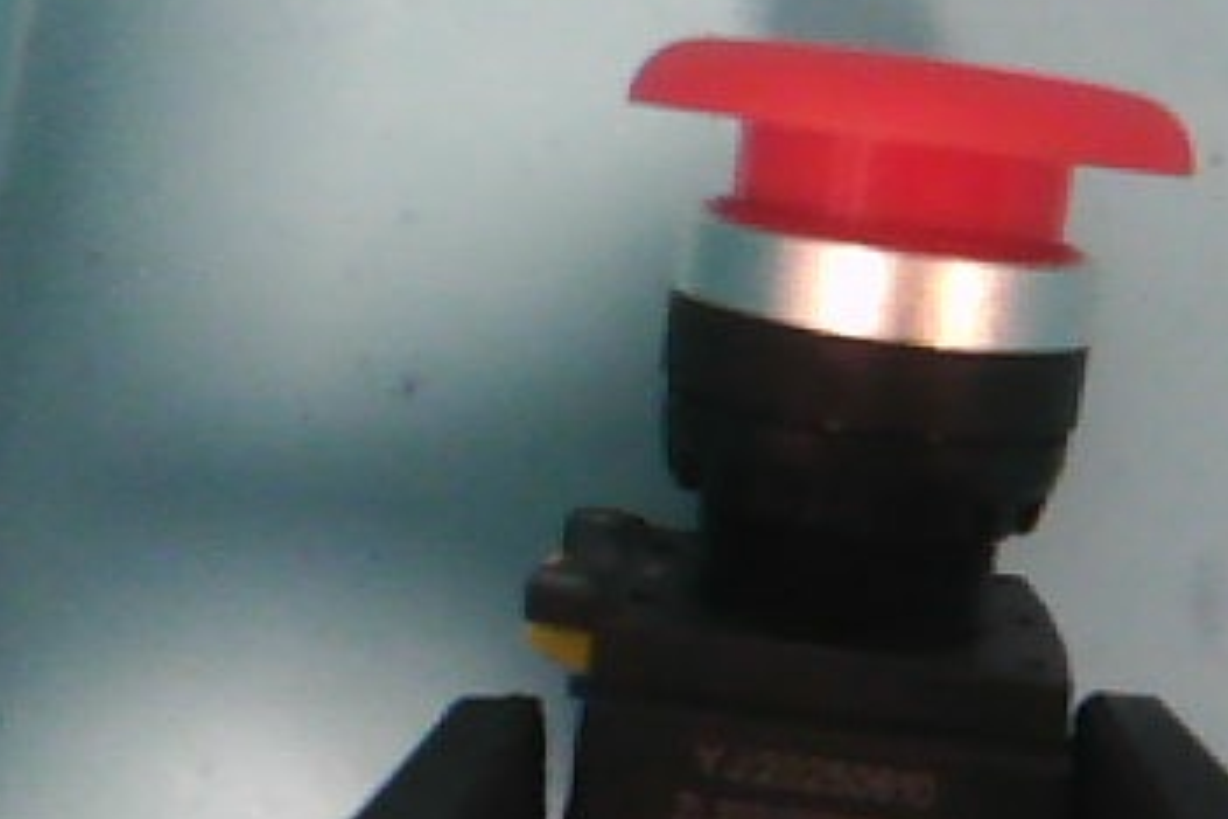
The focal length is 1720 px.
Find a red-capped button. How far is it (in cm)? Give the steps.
Position in the image: (869, 148)
Edges: (894, 245), (921, 58)
Size in the image = √((921 - 894)² + (245 - 58)²) = 189 px
Real size ≈ 1.3 cm
Distance from the camera = focal length × real size / size in the image = 1720 × 1.3 / 189 = 11.8 cm
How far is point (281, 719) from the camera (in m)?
0.151
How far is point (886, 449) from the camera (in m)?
0.113
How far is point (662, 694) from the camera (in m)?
0.113
